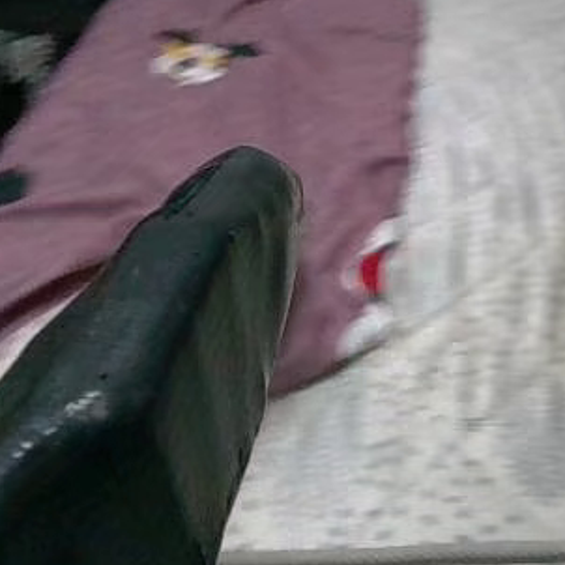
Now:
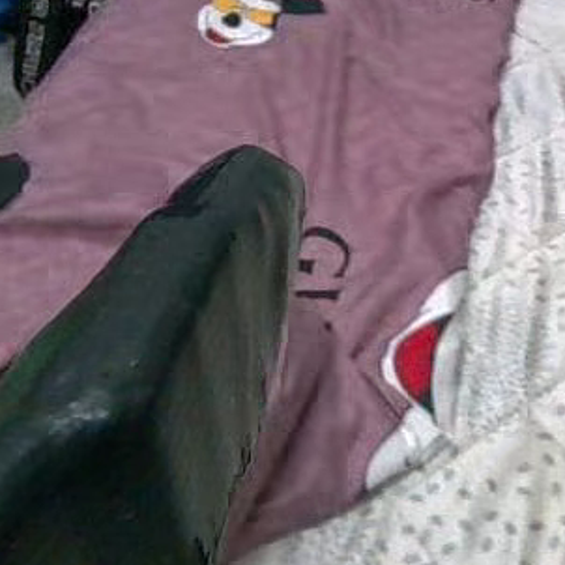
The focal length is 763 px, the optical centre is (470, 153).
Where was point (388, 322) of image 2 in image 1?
[345, 249]
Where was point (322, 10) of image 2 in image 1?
[262, 53]
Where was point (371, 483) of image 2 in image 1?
[343, 354]
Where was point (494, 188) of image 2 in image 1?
[415, 169]
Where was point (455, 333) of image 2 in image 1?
[396, 258]
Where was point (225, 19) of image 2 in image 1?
[180, 64]
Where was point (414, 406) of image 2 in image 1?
[371, 299]
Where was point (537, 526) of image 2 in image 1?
[470, 373]
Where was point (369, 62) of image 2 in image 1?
[306, 88]
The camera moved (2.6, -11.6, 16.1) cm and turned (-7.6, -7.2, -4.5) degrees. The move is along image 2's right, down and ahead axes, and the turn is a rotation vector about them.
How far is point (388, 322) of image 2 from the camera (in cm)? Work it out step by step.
In image 1: (345, 249)
Lens distortion: small
With the camera's turn undone = (345, 249) rotated by (7.6, 7.2, 4.5) degrees = (440, 141)
Shift in y = 141 - 322 = -181 px
Pixels from centre = 141 - 153 = -12 px
Depth = (focal length · move down - pixels from centre · move ahead) / shift = (763 · (-11.6) - (-12) · 16.1) / (-181) = (-8850.8 - (-193.2)) / (-181) = -8657.6 / (-181) = 47.8 cm
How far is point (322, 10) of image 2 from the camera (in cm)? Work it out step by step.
In image 1: (262, 53)
Lens distortion: small
With the camera's turn undone = (262, 53) rotated by (7.6, 7.2, 4.5) degrees = (370, -61)
Shift in y = -61 - 10 = -71 px
Pixels from centre = -61 - 153 = -214 px
Depth = (focal length · move down - pixels from centre · move ahead) / shift = (763 · (-11.6) - (-214) · 16.1) / (-71) = (-8850.8 - (-3445.4)) / (-71) = -5405.4 / (-71) = 76.1 cm
